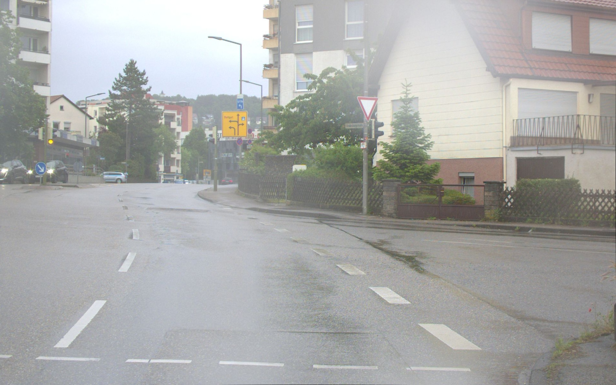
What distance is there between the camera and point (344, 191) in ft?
113

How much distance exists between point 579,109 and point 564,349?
2738 centimetres

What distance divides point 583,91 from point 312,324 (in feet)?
85.7

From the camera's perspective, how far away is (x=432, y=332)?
33.8 ft

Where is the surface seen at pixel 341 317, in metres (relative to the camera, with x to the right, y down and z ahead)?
(0.36, 1.31, 11.22)

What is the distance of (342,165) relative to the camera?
1482 inches

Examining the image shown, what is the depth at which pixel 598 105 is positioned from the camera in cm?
3519

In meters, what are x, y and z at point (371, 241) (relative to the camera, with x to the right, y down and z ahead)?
(1.29, 1.04, 21.75)

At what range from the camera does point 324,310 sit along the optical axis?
11.8m

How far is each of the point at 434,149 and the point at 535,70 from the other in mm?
4909

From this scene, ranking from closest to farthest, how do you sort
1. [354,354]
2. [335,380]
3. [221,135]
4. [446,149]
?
1. [335,380]
2. [354,354]
3. [446,149]
4. [221,135]

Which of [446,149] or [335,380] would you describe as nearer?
[335,380]

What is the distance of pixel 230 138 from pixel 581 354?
55.6 metres

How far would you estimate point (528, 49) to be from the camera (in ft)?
113

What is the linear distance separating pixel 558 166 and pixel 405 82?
8.32m

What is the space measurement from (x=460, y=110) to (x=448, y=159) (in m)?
1.76

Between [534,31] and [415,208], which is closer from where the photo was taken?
[415,208]

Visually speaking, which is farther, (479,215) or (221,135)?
(221,135)

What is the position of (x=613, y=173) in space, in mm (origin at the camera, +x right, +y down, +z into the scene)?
(8820, -434, 31505)

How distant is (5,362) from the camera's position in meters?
8.42

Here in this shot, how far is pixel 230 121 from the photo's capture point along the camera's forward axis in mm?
63408

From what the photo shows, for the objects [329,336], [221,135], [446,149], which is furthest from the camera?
[221,135]

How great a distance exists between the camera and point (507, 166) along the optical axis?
3396 cm
